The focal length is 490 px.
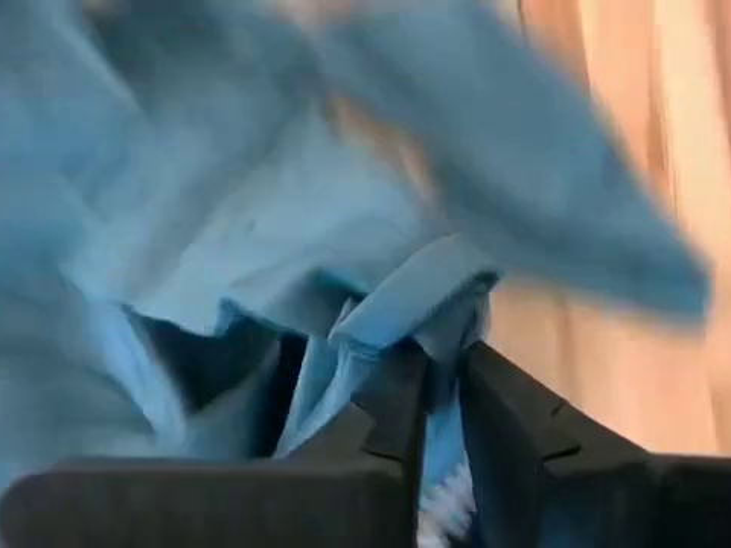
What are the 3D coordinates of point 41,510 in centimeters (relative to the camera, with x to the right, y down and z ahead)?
(-2.3, 1.7, 3.6)

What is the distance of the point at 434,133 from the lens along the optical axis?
304mm

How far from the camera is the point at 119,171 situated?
281mm

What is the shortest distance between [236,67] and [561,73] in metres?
0.21

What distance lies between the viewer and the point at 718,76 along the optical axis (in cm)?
31.7

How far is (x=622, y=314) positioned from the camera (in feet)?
0.98

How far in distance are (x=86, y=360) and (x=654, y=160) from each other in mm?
367

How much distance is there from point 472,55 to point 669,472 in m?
0.30

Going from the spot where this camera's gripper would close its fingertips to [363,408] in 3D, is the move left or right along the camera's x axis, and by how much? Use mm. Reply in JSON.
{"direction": "left", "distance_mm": 19}

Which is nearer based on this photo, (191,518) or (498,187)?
(191,518)

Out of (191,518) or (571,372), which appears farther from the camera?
(571,372)

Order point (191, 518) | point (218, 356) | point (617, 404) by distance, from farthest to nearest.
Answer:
point (617, 404) > point (218, 356) > point (191, 518)

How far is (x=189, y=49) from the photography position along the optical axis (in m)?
0.29

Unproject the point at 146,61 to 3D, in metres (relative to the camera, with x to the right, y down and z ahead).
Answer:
(-0.123, -0.120, 0.288)

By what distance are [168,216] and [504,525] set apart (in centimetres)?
24.3

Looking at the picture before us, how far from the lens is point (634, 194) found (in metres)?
0.30

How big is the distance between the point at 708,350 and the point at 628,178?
0.12 m

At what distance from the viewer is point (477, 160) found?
0.980 ft

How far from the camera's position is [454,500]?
0.28m

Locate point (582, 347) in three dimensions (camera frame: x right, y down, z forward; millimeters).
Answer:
(136, 46, 299)

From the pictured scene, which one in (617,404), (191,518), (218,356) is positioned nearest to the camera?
(191,518)

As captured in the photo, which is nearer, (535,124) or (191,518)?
(191,518)

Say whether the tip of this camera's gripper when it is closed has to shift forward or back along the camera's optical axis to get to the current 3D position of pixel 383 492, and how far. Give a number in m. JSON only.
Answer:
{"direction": "back", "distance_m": 0.074}

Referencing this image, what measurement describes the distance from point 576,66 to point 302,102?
0.605 feet

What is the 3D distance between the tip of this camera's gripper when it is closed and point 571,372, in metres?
0.22

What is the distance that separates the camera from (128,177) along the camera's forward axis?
0.920ft

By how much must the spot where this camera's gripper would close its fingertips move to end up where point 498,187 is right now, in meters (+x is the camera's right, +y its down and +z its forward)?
(0.063, -0.073, 0.188)
